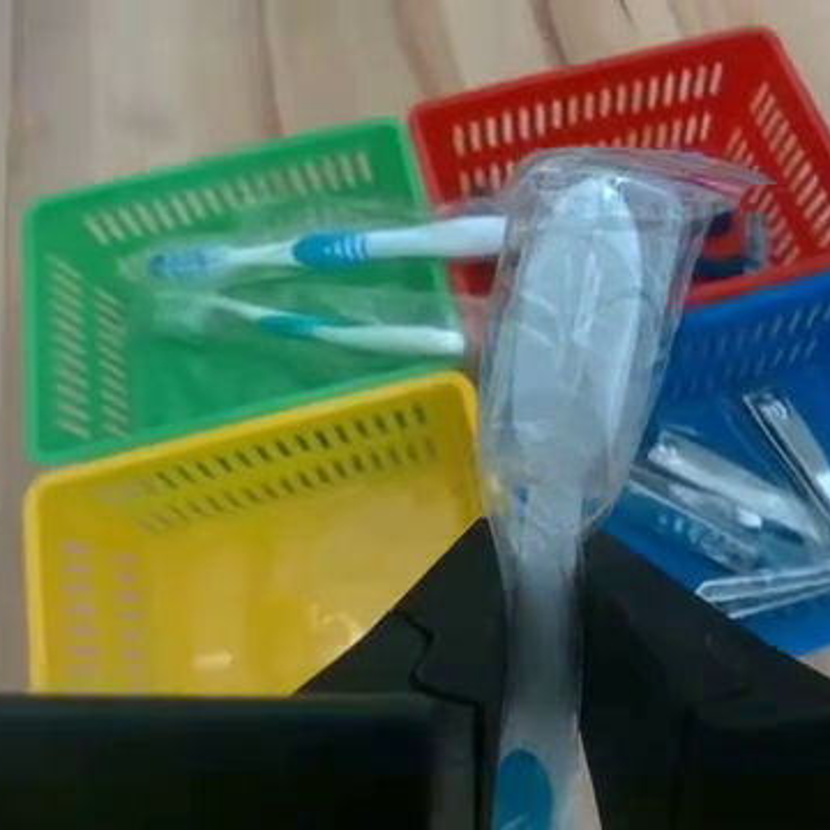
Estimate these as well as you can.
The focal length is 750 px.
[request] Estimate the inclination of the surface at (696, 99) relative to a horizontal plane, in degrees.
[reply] 78 deg
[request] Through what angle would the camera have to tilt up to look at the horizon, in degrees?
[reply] 67 deg
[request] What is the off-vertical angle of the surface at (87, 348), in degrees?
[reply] 10 deg
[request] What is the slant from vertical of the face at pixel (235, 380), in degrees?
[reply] 90 deg
